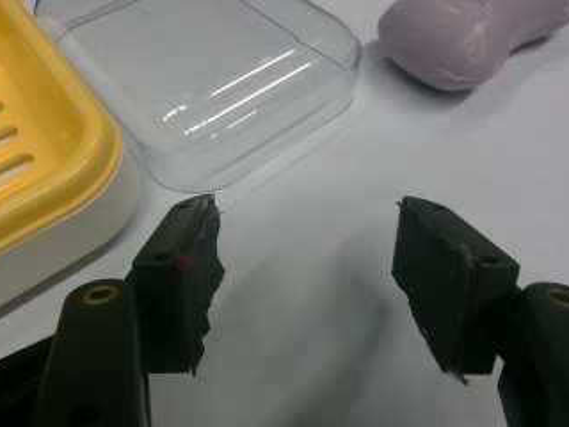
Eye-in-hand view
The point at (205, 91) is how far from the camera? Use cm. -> The camera sees the point at (205, 91) at a depth of 16.5 centimetres.
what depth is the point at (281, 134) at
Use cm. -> The depth of the point at (281, 134) is 15.1 centimetres.
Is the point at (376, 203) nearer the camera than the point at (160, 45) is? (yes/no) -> Yes.
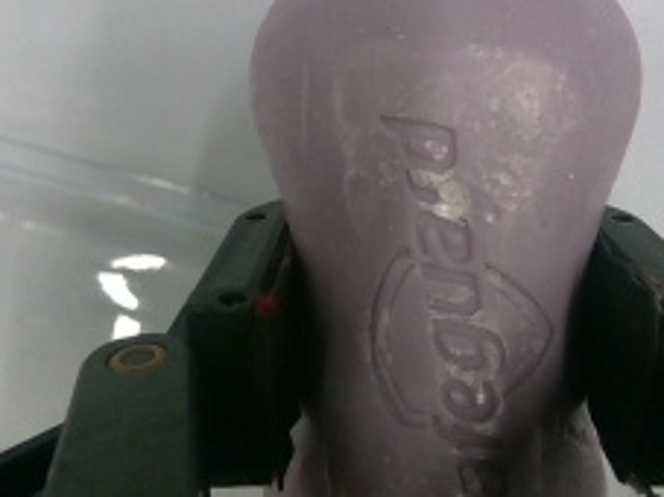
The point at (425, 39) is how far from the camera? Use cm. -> The camera sees the point at (425, 39) at a depth of 6.7 centimetres.
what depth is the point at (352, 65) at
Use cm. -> The depth of the point at (352, 65) is 7.0 centimetres.
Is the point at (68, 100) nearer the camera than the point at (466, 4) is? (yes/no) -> No.
